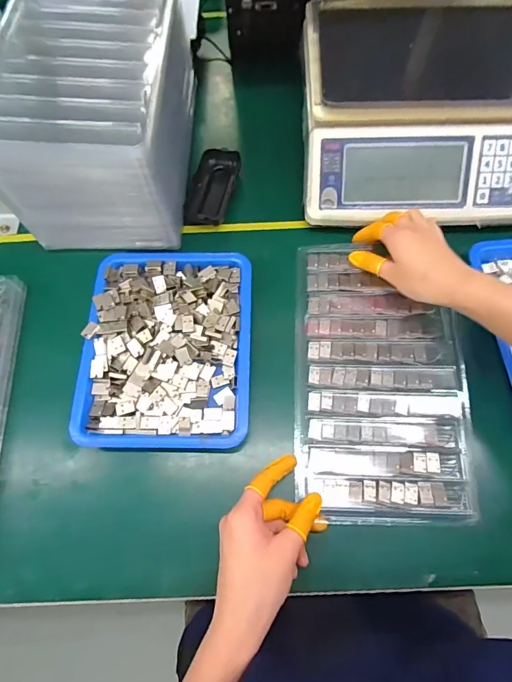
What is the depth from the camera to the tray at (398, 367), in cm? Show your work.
Opposite edges: (349, 244), (347, 524)
Physical size across the view ≈ 29.2 cm
Apparent size = √((349 - 347)² + (524 - 244)²) = 280 px
Focal length ≈ 400 px
Depth = focal length · physical size / apparent size = 400 · 29.2 / 280 = 41.7 cm
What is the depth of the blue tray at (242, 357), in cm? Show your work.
Opposite edges: (160, 253), (160, 450)
Physical size across the view ≈ 21.0 cm
Apparent size = 450 - 253 = 197 px
Depth = focal length · physical size / apparent size = 400 · 21.0 / 197 = 42.6 cm
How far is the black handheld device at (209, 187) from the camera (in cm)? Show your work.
Opposite edges: (223, 149), (200, 225)
Physical size across the view ≈ 10.1 cm
Apparent size = √((223 - 200)² + (225 - 149)²) = 79 px
Depth = focal length · physical size / apparent size = 400 · 10.1 / 79 = 51.1 cm
